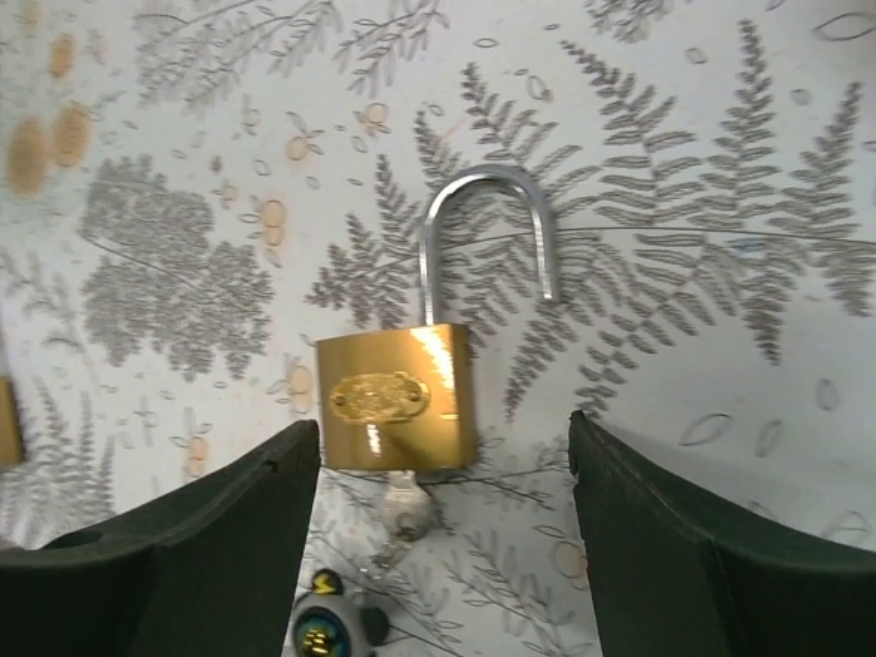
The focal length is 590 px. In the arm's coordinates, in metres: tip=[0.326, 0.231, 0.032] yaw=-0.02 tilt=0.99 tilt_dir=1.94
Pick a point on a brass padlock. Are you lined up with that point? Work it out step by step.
Brass padlock: pixel (397, 412)
Going straight down, the gripper lands at: (460, 432)
Error right in the image ≈ -0.017 m
Error up in the image ≈ 0.006 m
Image right, in the arm's axes = (cos(yaw), sin(yaw)) = (cos(-0.02), sin(-0.02)) = (1.000, -0.020)
Image up, in the arm's axes = (-sin(yaw), cos(yaw)) = (0.020, 1.000)
Move = error right · image right + error up · image up = -0.017 · (1.000, -0.020) + 0.006 · (0.020, 1.000) = (-0.017, 0.006) m
New position = tip + move = (0.326, 0.231) + (-0.017, 0.006) = (0.309, 0.237) m
Distance to move = √((-0.017)² + 0.006²) = 0.018 m
Lined up (within 0.02 m)? 0.018 < 0.02, so yes
